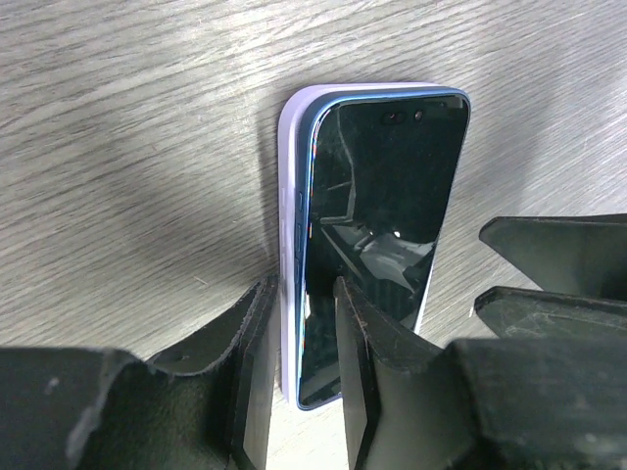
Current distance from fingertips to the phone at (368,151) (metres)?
0.056

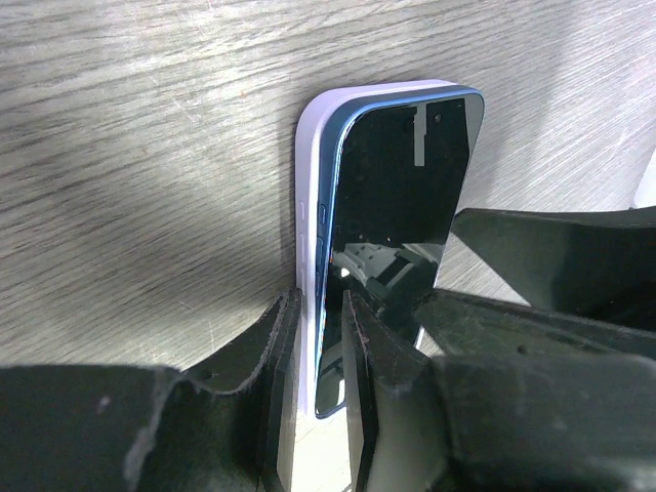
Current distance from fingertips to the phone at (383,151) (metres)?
0.058

